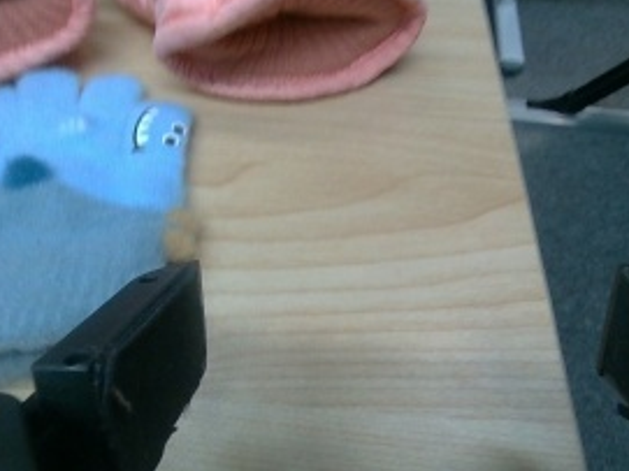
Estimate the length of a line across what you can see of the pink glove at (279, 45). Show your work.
Real span ≈ 9.6 cm
Edges: (154, 45), (409, 45)
Apparent span = 409 - 154 = 255 px
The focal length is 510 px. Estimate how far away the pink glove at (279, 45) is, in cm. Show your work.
Distance = focal length * real span / apparent span = 510 * 9.6 / 255 = 19.2 cm
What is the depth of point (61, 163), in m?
0.147
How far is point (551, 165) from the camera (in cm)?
113.8
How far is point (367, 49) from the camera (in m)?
0.200
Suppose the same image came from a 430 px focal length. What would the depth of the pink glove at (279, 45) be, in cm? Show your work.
Distance = focal length * real span / apparent span = 430 * 9.6 / 255 = 16.2 cm
